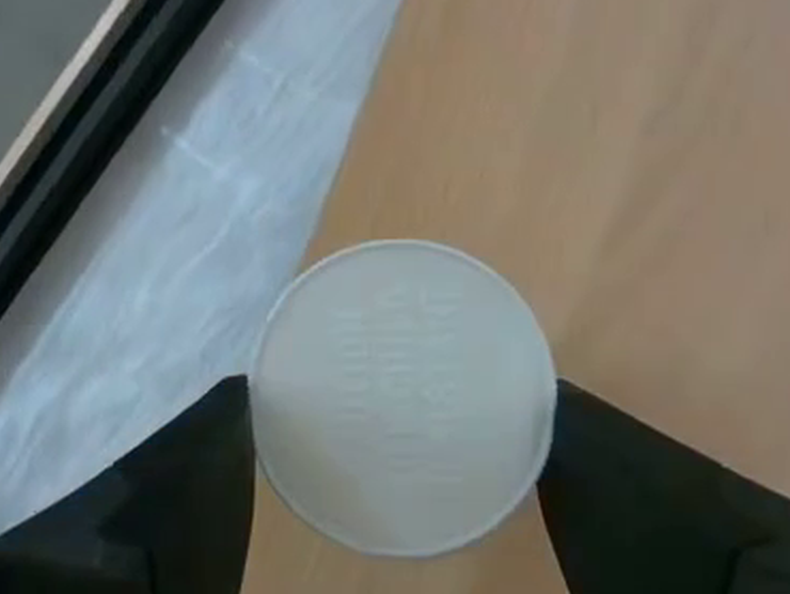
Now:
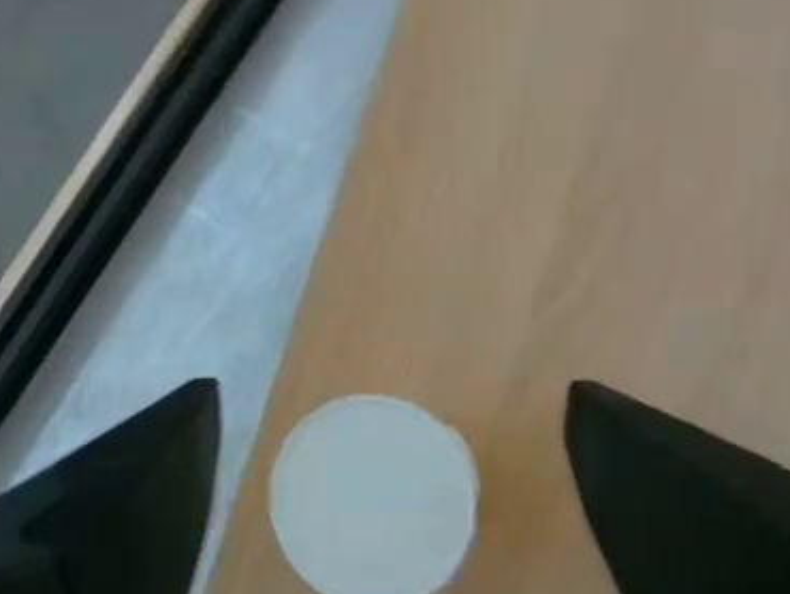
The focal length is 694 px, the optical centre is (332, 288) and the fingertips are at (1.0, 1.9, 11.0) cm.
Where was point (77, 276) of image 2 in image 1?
[50, 207]
